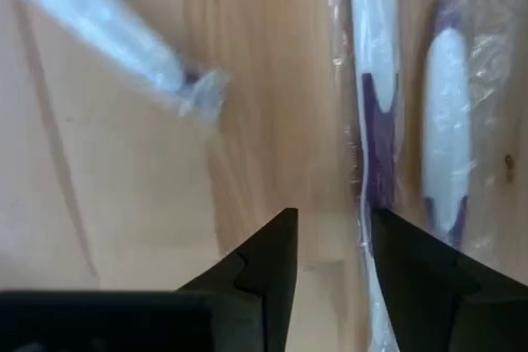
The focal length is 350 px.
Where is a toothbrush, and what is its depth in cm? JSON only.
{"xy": [445, 172], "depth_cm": 11.4}
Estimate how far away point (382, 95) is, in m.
0.108
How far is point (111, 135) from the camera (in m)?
0.108
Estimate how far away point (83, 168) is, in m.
0.110
